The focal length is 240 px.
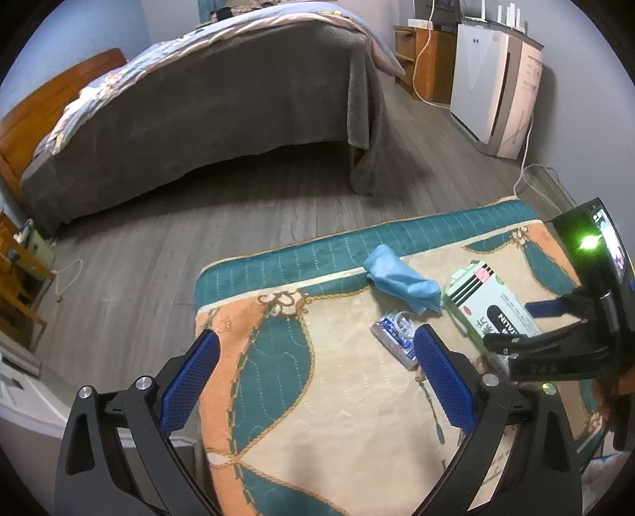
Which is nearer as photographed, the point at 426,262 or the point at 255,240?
the point at 426,262

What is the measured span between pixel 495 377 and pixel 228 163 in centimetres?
96.5

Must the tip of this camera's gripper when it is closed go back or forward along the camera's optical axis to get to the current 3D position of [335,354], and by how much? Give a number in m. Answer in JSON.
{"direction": "forward", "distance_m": 0.081}

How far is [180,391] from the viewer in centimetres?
6.7

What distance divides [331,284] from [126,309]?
24.52 inches

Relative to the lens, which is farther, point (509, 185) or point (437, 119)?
point (437, 119)

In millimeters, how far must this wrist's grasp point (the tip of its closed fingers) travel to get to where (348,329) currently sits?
101

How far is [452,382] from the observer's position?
6.9 centimetres

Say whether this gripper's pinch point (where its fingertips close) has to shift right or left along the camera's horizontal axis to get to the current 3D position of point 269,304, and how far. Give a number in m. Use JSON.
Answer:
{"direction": "left", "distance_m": 0.048}

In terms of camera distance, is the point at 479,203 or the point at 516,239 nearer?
the point at 516,239

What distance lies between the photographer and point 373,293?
9.45 inches

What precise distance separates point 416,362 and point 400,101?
1423mm

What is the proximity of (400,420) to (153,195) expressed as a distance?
41.24 inches

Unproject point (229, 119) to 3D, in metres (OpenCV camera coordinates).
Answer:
(-0.232, -0.372, 0.528)

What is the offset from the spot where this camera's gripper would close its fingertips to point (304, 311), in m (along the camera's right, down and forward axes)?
(-0.014, 0.013, 0.103)

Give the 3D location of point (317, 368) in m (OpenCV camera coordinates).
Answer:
(-0.001, 0.096, 0.205)

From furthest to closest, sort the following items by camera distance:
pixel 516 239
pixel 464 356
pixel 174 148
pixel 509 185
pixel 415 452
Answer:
pixel 509 185
pixel 174 148
pixel 516 239
pixel 415 452
pixel 464 356

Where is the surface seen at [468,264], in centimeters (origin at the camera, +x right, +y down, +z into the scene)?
(17.1, 0.3, 24.1)

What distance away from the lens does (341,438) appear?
0.546 ft

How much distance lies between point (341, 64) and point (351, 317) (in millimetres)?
526

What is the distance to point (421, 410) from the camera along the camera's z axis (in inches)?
6.80

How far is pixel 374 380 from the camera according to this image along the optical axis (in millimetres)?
194

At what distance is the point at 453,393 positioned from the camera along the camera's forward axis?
0.07 m

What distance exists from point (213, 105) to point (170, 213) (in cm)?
39.9

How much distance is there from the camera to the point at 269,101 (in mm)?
494

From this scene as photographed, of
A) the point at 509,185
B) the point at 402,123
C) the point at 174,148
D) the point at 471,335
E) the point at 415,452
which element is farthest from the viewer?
the point at 402,123

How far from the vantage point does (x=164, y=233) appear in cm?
66.1
